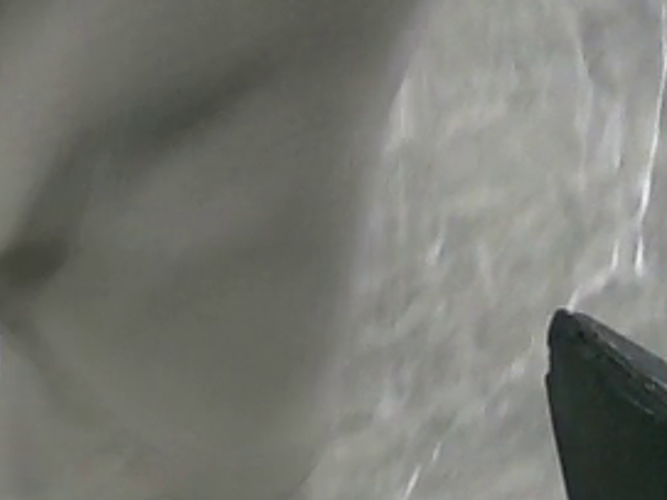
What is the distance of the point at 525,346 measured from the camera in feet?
1.500

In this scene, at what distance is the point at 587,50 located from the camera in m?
0.533

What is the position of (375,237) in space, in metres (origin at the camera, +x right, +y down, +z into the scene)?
(0.019, -0.006, 0.441)

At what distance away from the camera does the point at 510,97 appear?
500 mm

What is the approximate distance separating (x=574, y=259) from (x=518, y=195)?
0.140 ft

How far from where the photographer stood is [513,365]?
451 mm

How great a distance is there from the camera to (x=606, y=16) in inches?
21.59

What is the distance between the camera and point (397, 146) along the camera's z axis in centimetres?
46.2

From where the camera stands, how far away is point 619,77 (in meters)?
0.537

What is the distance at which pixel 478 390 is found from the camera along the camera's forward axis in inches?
17.33

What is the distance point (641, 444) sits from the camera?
10.9 cm

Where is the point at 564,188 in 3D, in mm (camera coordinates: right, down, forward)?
(118, -32, 496)

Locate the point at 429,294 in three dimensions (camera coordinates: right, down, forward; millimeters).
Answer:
(44, 20, 444)
